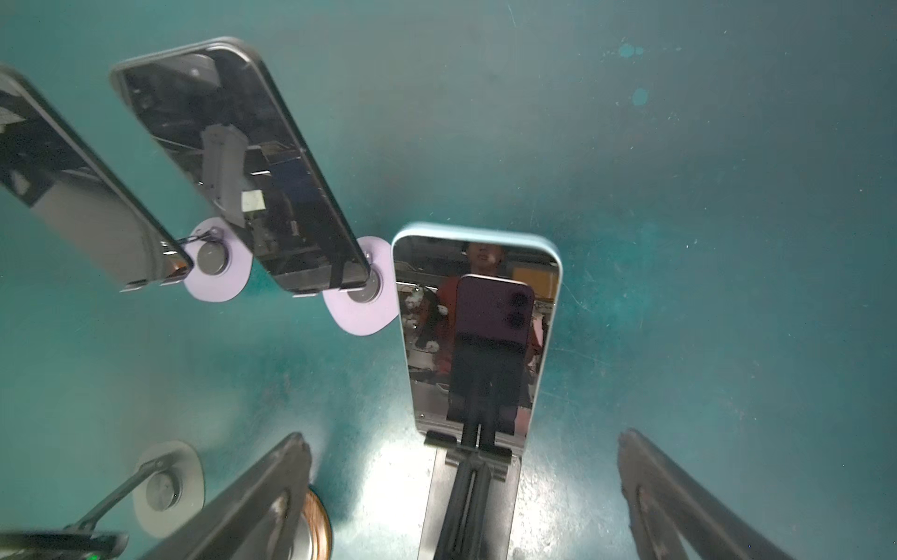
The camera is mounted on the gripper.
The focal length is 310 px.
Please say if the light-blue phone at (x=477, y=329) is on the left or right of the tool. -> From the hand's current position, the light-blue phone at (x=477, y=329) is to the right.
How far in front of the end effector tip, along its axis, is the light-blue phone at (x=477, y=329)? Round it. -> Projected onto the approach axis, the distance from the fingertips to the light-blue phone at (x=477, y=329) comes to 0.07 meters.
